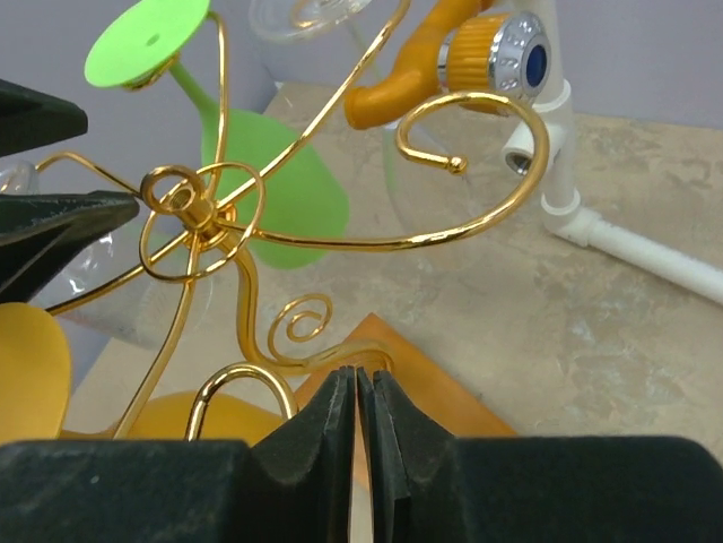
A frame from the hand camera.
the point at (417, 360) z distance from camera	45.6 centimetres
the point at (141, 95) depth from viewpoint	62.5 centimetres
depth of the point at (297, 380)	50.9 centimetres
